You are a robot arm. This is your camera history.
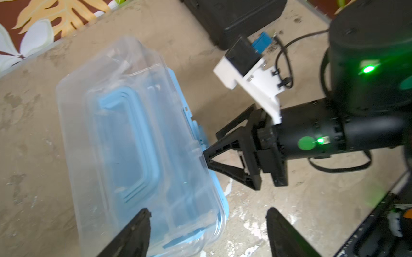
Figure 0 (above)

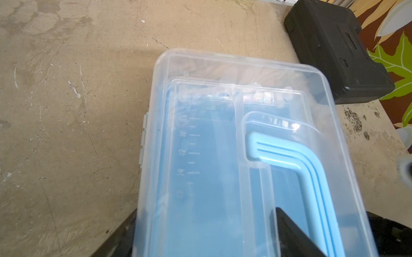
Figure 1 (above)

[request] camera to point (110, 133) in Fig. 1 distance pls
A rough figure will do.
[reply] about 20 cm
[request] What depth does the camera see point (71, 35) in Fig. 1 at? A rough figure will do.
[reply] about 23 cm
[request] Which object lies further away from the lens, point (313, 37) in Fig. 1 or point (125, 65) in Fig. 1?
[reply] point (313, 37) in Fig. 1
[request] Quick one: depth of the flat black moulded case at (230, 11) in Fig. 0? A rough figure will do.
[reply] about 34 cm
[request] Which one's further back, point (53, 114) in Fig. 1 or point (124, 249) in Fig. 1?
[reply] point (53, 114) in Fig. 1
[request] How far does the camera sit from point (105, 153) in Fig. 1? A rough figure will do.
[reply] about 19 cm
